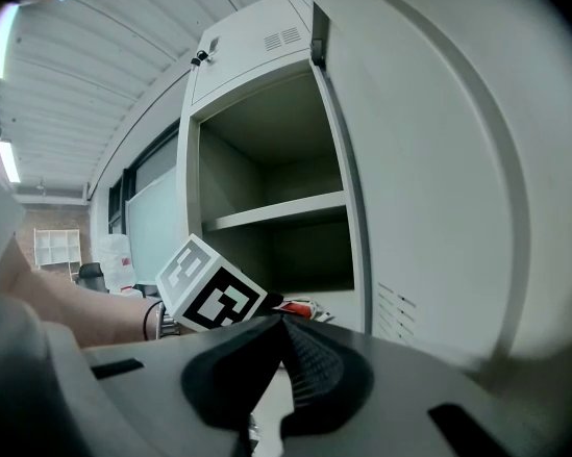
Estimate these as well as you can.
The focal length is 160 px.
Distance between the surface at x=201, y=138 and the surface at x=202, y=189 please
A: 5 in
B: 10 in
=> A
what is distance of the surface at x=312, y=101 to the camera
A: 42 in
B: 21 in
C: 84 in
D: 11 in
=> D
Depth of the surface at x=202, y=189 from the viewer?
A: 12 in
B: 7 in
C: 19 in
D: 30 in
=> A
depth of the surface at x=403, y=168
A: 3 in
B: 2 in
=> A
